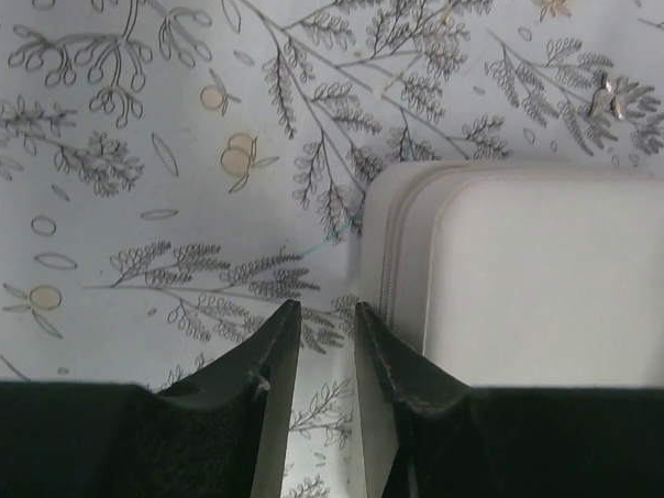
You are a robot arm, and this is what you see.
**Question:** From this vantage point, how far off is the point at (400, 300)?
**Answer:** 12.9 centimeters, roughly.

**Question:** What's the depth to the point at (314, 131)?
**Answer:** Close to 14.4 centimeters.

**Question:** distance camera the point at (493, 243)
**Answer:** Roughly 11.9 centimeters.

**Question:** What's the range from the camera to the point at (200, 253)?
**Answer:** 14.2 centimeters, roughly.

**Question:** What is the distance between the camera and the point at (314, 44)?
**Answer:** Maybe 13.8 centimeters.

